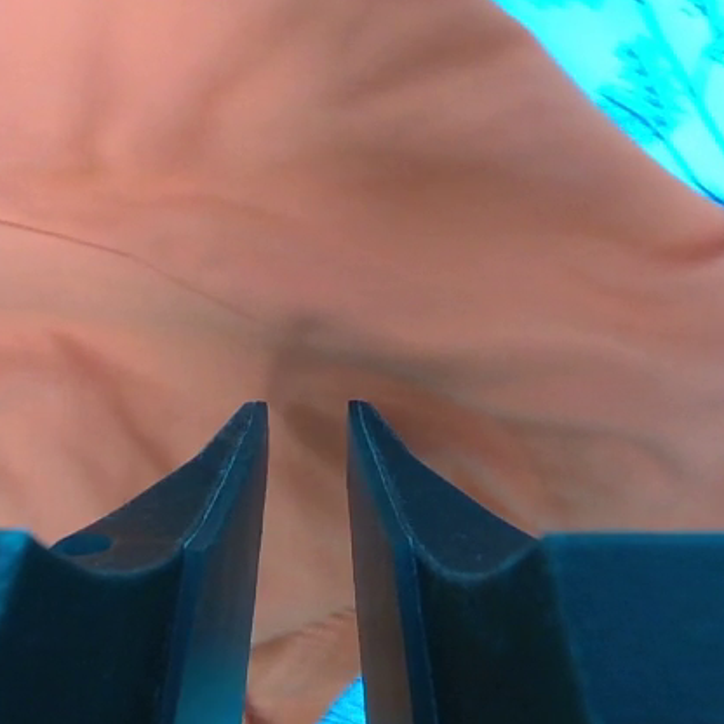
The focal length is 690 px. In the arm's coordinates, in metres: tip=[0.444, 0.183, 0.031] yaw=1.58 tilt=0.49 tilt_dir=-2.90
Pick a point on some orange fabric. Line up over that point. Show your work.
Orange fabric: at (115, 173)
Spot straight below the gripper: (311, 397)
Error right in the image ≈ -0.042 m
Error up in the image ≈ 0.050 m
Image right, in the arm's axes = (cos(yaw), sin(yaw)) = (cos(1.58), sin(1.58)) = (-0.009, 1.000)
Image up, in the arm's axes = (-sin(yaw), cos(yaw)) = (-1.000, -0.009)
Move = error right × image right + error up × image up = -0.042 × (-0.009, 1.000) + 0.050 × (-1.000, -0.009) = (-0.050, -0.042) m
Target = tip + move = (0.444, 0.183) + (-0.050, -0.042) = (0.394, 0.141) m
Length of the move = √((-0.050)² + (-0.042)²) = 0.065 m
Lined up before the move (within 0.02 m)? 0.065 ≥ 0.02, so no
